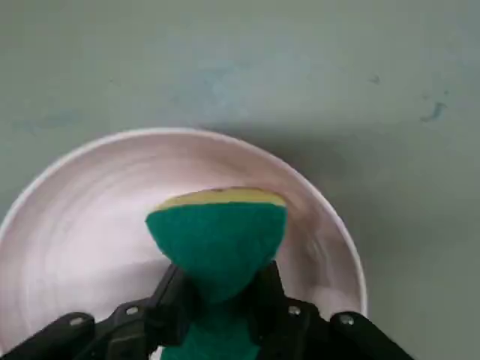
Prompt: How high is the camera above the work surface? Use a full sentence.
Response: The lens's height over the work surface is 0.160 m.

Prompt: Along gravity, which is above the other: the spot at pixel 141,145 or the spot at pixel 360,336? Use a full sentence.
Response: The one that's higher is the spot at pixel 360,336.

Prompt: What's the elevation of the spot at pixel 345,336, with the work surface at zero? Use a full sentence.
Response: Relative to the work surface, the height of the spot at pixel 345,336 is 0.080 m.

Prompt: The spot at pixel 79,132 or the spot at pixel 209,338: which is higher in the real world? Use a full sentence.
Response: The one that's higher is the spot at pixel 209,338.

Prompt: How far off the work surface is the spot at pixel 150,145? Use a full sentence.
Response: Relative to the work surface, the height of the spot at pixel 150,145 is 0.015 m.

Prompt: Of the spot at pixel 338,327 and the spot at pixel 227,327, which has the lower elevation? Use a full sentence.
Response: The one that's lower is the spot at pixel 227,327.

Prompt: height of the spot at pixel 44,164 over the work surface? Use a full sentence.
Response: The spot at pixel 44,164 is 0.000 m above the work surface.

